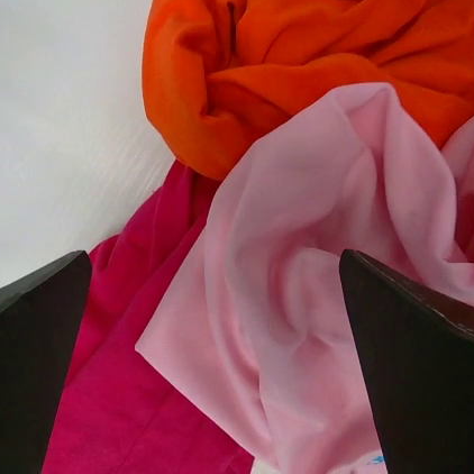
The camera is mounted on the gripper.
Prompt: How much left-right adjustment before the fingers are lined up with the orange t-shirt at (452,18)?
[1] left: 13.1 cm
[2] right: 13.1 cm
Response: [2] right: 13.1 cm

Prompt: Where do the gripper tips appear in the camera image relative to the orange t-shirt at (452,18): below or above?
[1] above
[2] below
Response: [2] below

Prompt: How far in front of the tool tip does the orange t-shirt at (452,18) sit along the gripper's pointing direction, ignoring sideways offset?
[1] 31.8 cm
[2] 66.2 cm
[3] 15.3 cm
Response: [3] 15.3 cm

